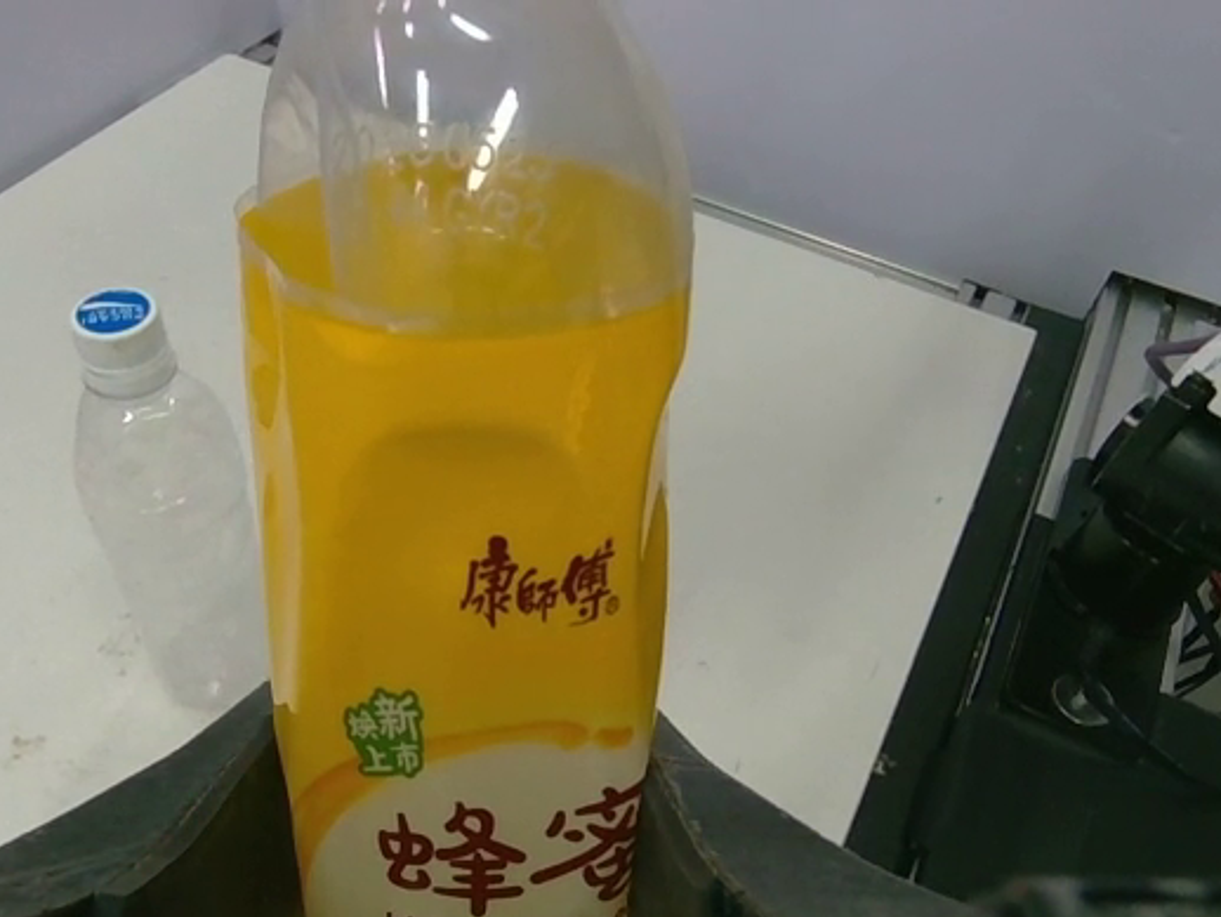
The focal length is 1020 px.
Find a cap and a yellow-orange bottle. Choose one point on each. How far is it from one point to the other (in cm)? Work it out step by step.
Cap: pixel (114, 324), depth ≈ 33.5 cm
Yellow-orange bottle: pixel (467, 222), depth ≈ 7.9 cm
Gap in the image plane ≈ 13.5 cm
Depth gap = 33.5 - 7.9 = 25.6 cm
Distance = sqrt(gap in the image plane^2 + depth gap^2) = sqrt(13.5^2 + 25.6^2) = 28.9 cm
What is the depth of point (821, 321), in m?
0.695
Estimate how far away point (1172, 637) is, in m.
0.539
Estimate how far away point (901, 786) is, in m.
0.487
